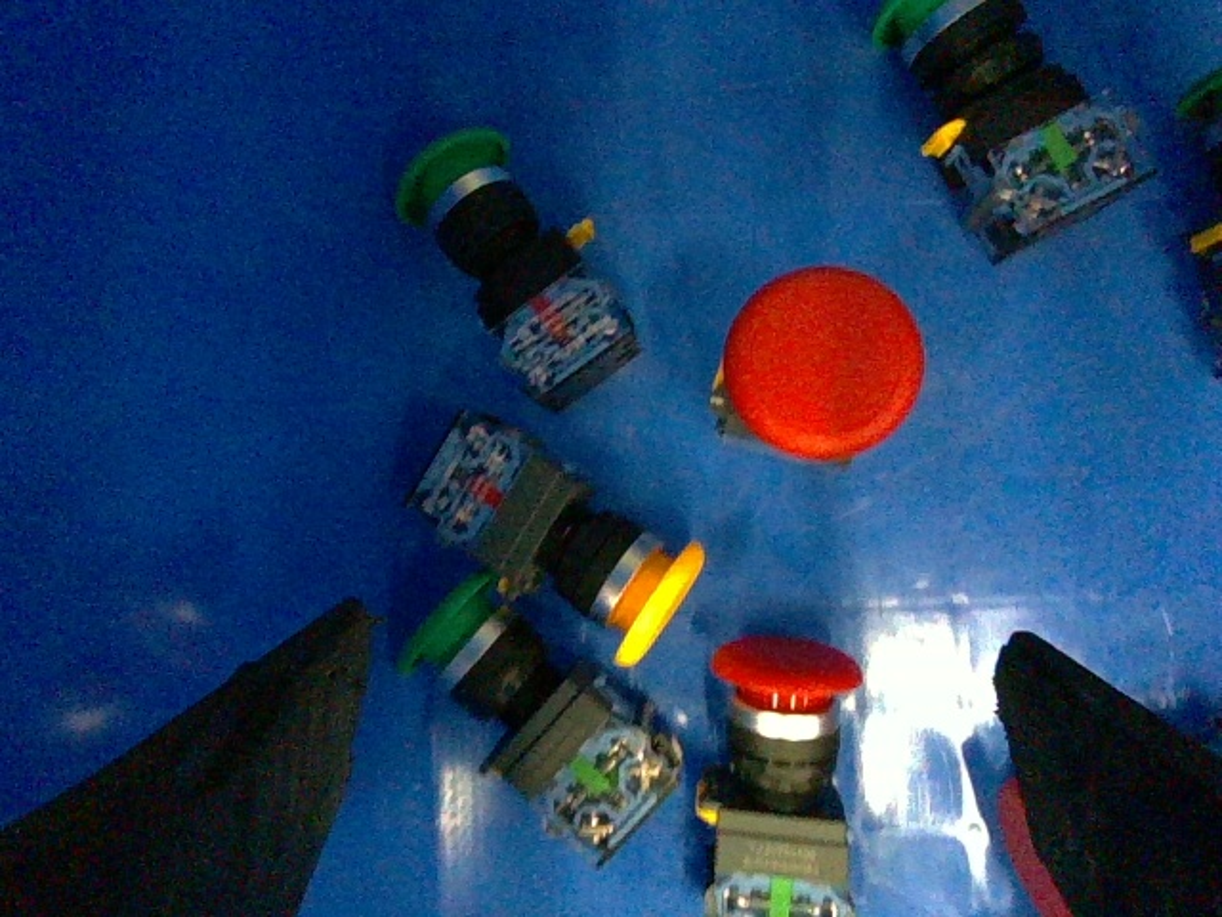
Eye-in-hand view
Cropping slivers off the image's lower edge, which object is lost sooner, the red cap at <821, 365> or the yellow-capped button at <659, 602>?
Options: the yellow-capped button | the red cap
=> the yellow-capped button
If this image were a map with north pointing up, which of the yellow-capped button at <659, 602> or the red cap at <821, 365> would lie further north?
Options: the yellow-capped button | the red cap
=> the red cap
